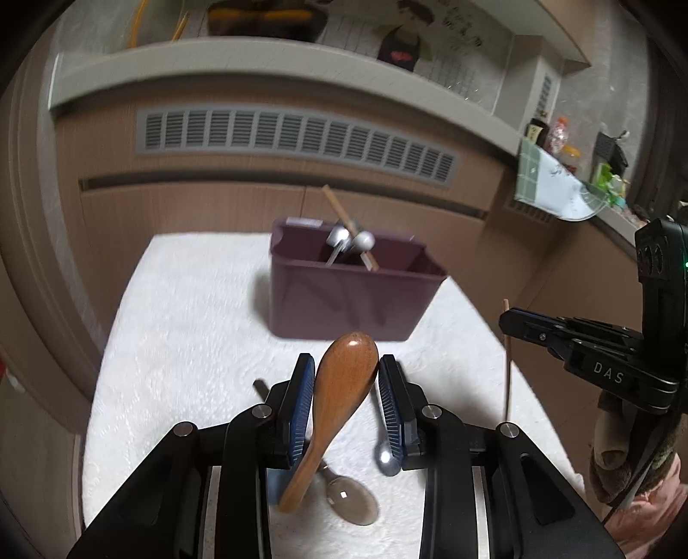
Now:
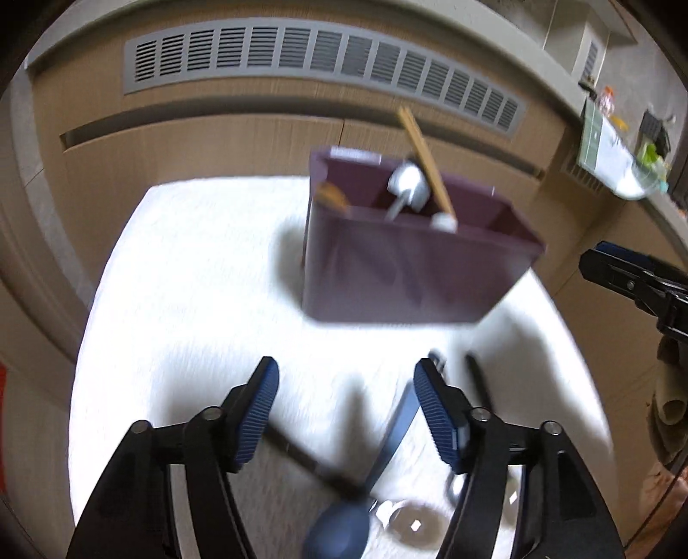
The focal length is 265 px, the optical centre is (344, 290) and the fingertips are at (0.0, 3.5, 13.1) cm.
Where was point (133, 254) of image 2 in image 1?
[145, 288]
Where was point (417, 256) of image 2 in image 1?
[354, 290]
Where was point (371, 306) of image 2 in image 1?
[318, 326]
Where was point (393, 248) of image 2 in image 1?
[338, 285]
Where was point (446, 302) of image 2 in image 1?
[378, 324]
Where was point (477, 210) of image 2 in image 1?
[399, 255]
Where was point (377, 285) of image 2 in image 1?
[326, 312]
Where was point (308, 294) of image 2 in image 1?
[272, 319]
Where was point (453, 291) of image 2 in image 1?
[384, 315]
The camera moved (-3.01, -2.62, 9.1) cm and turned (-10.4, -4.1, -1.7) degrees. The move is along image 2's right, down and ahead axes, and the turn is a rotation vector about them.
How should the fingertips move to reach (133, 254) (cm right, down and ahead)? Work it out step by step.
In image 1: (145, 288)
Lens distortion: noticeable, but triangulation still works here
Without the rotation = (145, 288) rotated by (10.4, 4.1, 1.7) degrees = (171, 235)
Parallax in x = 171 - 133 = 38 px
Pixels from centre = 171 - 344 = -173 px
Depth = (focal length · move right - pixels from centre · move ahead) / parallax = (265 · (-3.01) - (-173) · 9.1) / 38 = (-797.65 - (-1574.3)) / 38 = 776.65 / 38 = 20.4 cm
Right of the camera ≈ -21.6 cm
Down from the camera ≈ -3.6 cm
Offset = (right, down, depth) - fingertips = (-21.6, -3.6, 20.4) - (0.0, 3.5, 13.1) = (-21.6, -7.1, 7.3) cm
Between the fingers? no
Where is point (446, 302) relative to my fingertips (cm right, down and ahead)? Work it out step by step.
In image 1: (378, 324)
Lens distortion: too large to triangulate
Depth ≈ 19.6 cm
Right of the camera ≈ 7.9 cm
Down from the camera ≈ 1.0 cm
Offset = (right, down, depth) - fingertips = (7.9, 1.0, 19.6) - (0.0, 3.5, 13.1) = (7.9, -2.5, 6.5) cm
Between the fingers? no
